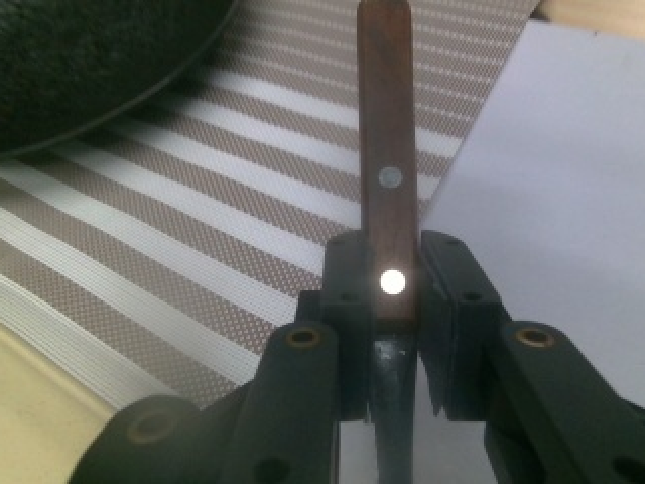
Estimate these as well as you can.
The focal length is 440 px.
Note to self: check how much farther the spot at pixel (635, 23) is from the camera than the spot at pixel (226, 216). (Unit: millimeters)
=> Approximately 27 mm.
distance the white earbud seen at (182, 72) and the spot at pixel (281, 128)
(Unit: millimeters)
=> Not in view.
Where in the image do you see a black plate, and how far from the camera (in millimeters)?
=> (47, 69), 244 mm
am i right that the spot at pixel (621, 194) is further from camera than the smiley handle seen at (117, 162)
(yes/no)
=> Not in the image.
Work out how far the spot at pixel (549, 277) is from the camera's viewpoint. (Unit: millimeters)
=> Approximately 140 mm.
